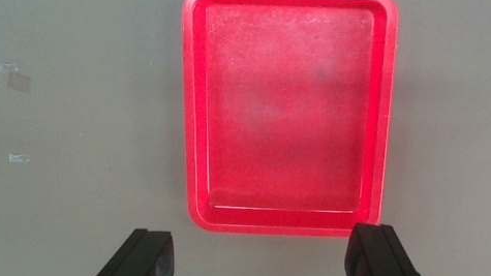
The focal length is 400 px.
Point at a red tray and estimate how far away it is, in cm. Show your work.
Location: (289, 65)
Endpoints: (185, 107), (389, 113)
Size in the image = sqrt((389 - 185)^2 + (113 - 107)^2) = 204 px
Actual size ≈ 26.3 cm
Distance from the camera = focal length * actual size / size in the image = 400 * 26.3 / 204 = 51.6 cm
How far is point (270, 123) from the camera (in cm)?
54.8
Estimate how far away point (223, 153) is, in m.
0.559
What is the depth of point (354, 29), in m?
0.516
